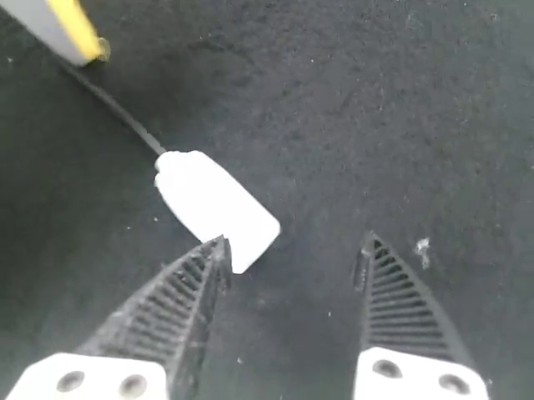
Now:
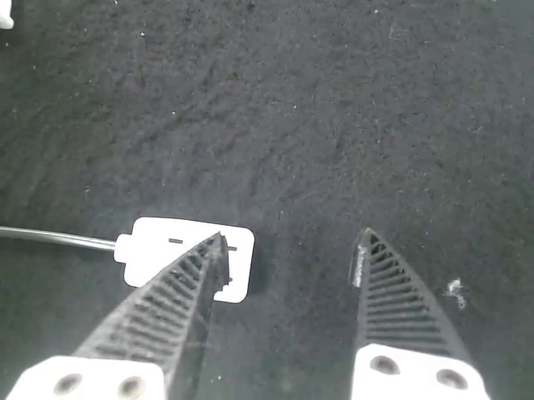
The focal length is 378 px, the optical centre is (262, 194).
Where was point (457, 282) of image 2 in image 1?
[426, 241]
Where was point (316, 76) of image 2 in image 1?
[336, 39]
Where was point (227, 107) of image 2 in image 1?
[251, 44]
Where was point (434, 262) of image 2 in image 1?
[407, 222]
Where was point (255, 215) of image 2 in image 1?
[259, 146]
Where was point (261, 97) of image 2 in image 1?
[284, 44]
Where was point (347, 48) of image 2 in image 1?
[367, 23]
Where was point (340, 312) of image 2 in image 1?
[319, 248]
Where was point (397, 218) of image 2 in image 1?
[383, 179]
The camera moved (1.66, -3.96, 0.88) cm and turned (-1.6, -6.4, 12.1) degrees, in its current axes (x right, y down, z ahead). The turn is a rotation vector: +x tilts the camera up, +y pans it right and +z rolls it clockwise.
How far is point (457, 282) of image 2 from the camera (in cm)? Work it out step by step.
Same point in image 1: (426, 241)
Lens distortion: small
With the camera's turn undone = (426, 241) rotated by (1.6, 6.4, -12.1) degrees = (484, 191)
Shift in y = 191 − 282 = -91 px
Pixels from centre = 191 − 194 = -3 px
Depth = (focal length × move down − pixels from centre × move ahead) / shift = (378 × (-3.96) − (-3) × 0.88) / (-91) = (-1496.88 − (-2.64)) / (-91) = -1494.24 / (-91) = 16.4 cm
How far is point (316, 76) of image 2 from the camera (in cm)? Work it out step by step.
Same point in image 1: (336, 39)
Lens distortion: small
With the camera's turn undone = (336, 39) rotated by (1.6, 6.4, -12.1) degrees = (345, 6)
Shift in y = 6 − 76 = -70 px
Pixels from centre = 6 − 194 = -188 px
Depth = (focal length × move down − pixels from centre × move ahead) / shift = (378 × (-3.96) − (-188) × 0.88) / (-70) = (-1496.88 − (-165.44)) / (-70) = -1331.44 / (-70) = 19.0 cm
